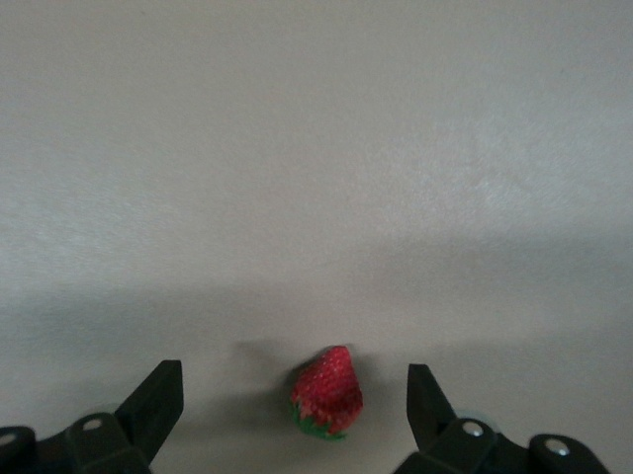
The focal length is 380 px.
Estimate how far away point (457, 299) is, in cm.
18.1
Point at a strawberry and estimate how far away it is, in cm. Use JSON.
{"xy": [326, 392], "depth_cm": 15.6}
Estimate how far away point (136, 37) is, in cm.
17.9
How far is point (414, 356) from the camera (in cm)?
18.0
